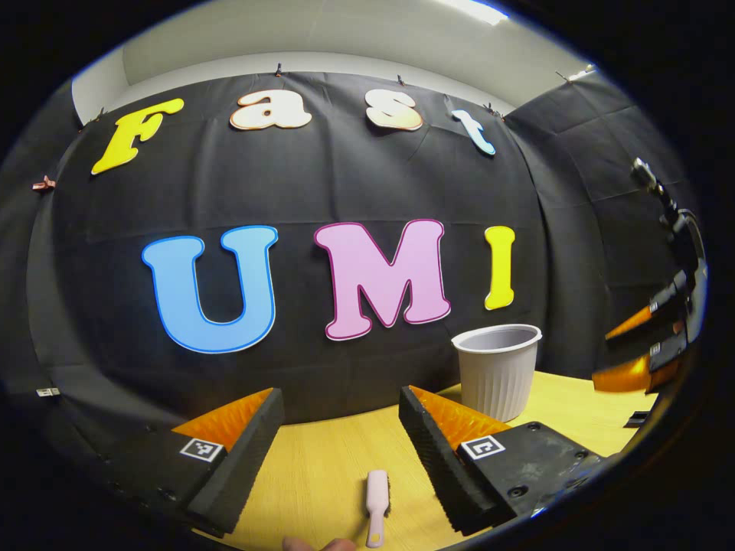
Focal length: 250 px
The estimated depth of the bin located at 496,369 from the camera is 16.6 inches.
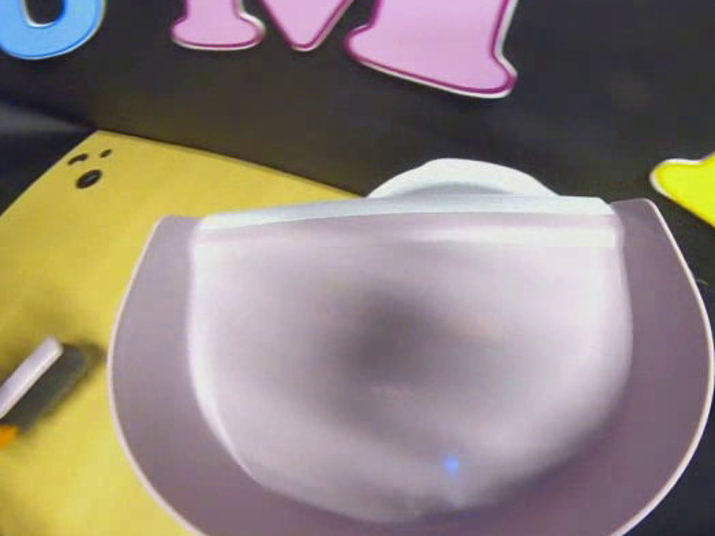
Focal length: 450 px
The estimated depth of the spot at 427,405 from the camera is 5.9 inches.
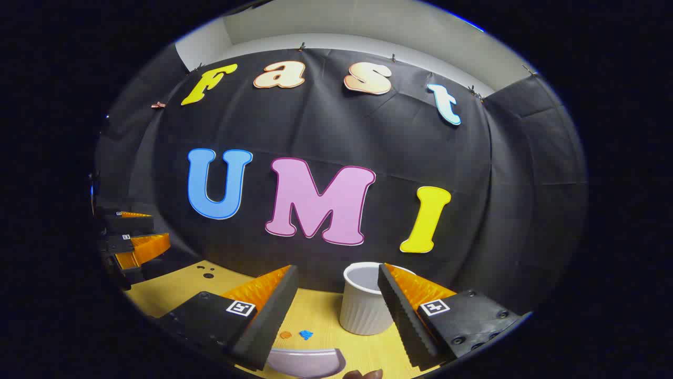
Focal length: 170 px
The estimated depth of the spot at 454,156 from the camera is 18.8 inches.
